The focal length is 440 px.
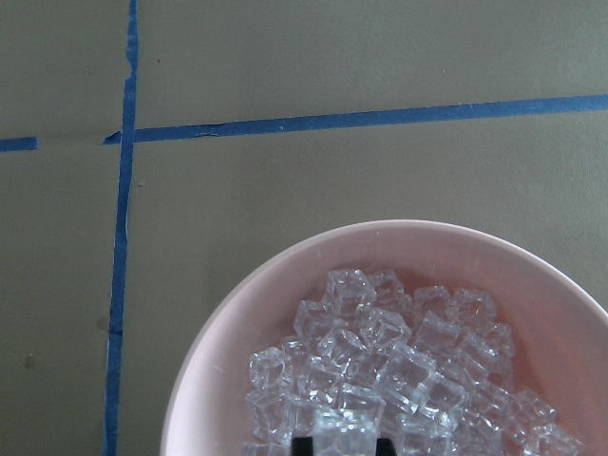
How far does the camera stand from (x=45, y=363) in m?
0.30

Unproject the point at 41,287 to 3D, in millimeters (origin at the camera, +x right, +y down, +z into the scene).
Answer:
(-188, 43, 312)

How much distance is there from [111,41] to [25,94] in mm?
79

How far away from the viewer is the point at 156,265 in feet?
1.00

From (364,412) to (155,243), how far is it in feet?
0.59

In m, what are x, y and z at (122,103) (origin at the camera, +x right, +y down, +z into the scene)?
(-0.137, -0.093, 0.329)

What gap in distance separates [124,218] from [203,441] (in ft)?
0.55

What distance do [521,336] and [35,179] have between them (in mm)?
342

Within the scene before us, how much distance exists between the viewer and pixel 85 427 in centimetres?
29.1

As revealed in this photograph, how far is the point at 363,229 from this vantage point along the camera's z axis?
0.625 ft

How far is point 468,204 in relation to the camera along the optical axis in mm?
287

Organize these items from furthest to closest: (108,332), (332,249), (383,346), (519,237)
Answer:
1. (108,332)
2. (519,237)
3. (383,346)
4. (332,249)

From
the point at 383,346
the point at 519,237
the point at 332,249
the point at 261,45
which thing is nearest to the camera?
the point at 332,249

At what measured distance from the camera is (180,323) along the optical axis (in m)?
0.30

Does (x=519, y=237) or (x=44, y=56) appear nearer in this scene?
(x=519, y=237)

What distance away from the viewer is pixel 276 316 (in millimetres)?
238

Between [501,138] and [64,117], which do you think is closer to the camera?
[501,138]

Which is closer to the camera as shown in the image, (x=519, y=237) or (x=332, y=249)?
(x=332, y=249)

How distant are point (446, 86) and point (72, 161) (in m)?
0.28

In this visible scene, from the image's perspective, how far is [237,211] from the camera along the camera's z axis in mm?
305

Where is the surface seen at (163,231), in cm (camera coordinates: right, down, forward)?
(-9.9, 0.3, 30.8)

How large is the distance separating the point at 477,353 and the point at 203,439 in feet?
0.48

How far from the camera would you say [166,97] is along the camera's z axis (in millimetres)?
326
